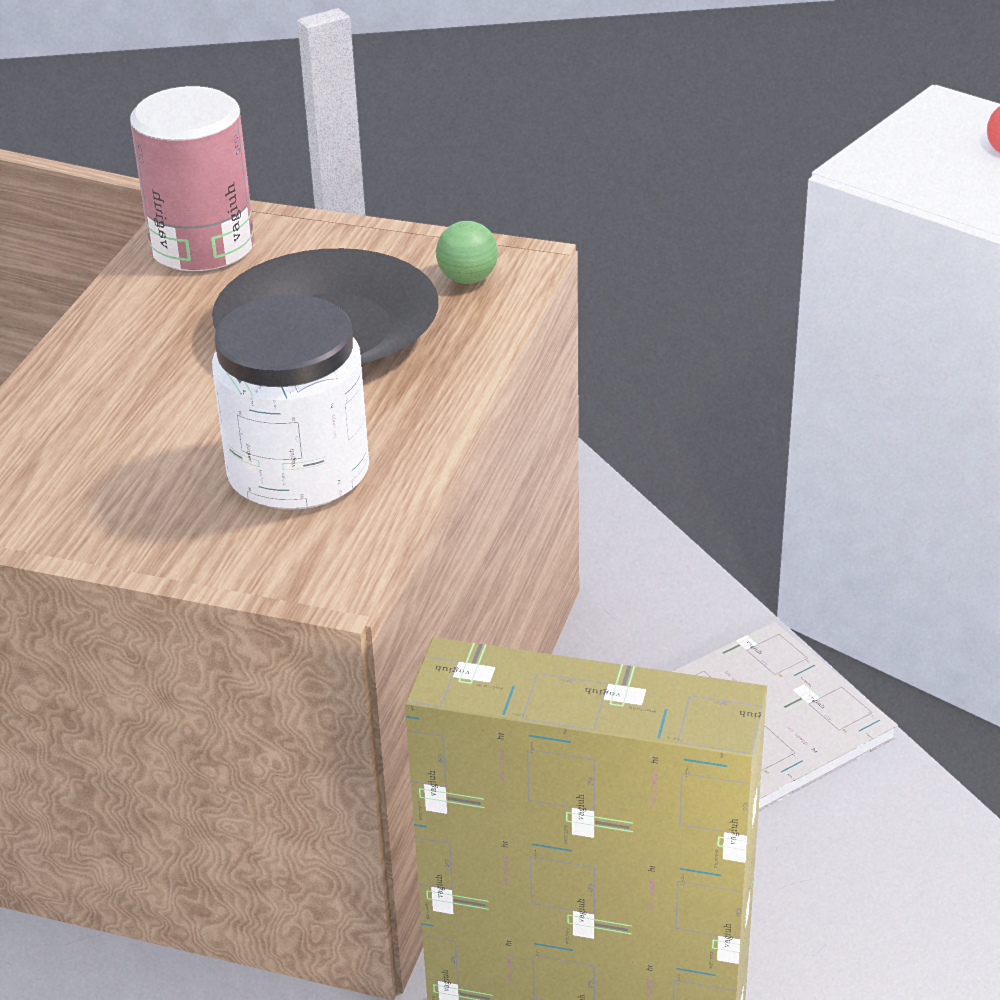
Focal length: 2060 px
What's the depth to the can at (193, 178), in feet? approx. 4.6 feet
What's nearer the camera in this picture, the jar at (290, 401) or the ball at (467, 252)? the jar
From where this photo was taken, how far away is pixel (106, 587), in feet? approx. 3.8 feet
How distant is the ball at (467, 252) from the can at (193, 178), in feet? approx. 0.6 feet
